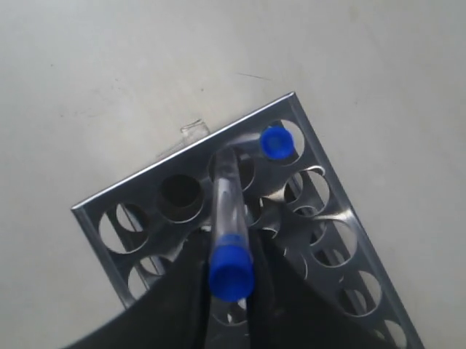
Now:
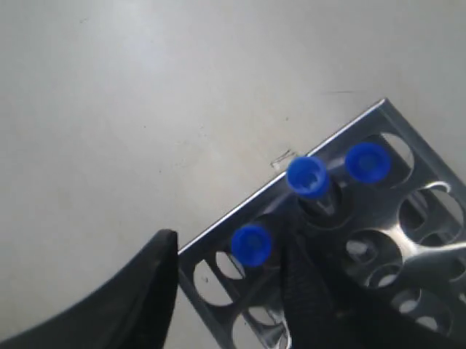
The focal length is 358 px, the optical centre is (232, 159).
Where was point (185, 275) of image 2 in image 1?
[90, 221]
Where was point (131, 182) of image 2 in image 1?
[26, 122]
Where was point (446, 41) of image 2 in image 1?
[343, 52]
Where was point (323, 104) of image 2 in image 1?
[236, 83]
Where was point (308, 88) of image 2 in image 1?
[226, 65]
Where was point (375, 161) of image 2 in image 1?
[280, 142]
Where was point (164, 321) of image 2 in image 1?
on the gripper
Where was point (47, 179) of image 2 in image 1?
out of view
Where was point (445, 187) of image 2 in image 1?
[321, 171]
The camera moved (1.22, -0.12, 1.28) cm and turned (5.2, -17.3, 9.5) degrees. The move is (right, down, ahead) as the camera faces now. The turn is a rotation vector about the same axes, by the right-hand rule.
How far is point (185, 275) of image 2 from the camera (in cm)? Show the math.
In image 1: (90, 221)
Lens distortion: small
With the camera's turn undone = (90, 221) rotated by (-5.2, 17.3, -9.5) degrees = (217, 263)
Parallax in x = 217 - 185 = 32 px
Pixels from centre = 217 - 232 = -15 px
Depth = (focal length * move right - pixels from centre * move ahead) / parallax = (358 * 1.22 - (-15) * 1.28) / 32 = (436.76 - (-19.2)) / 32 = 455.96 / 32 = 14.2 cm
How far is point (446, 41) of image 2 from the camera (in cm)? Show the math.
In image 1: (343, 52)
Lens distortion: small
With the camera's turn undone = (343, 52) rotated by (-5.2, 17.3, -9.5) degrees = (452, 45)
Parallax in x = 452 - 446 = 6 px, too small to triangulate
Depth by eye ~ 21.0 cm
